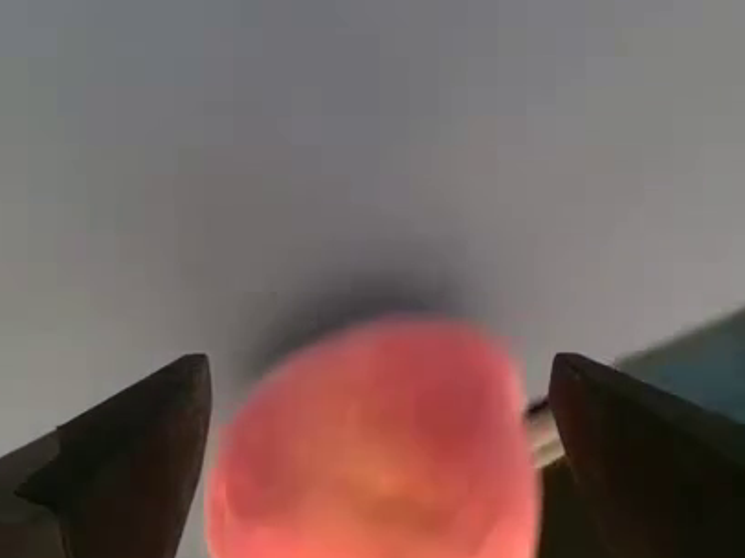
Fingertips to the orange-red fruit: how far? approximately 2.6 centimetres
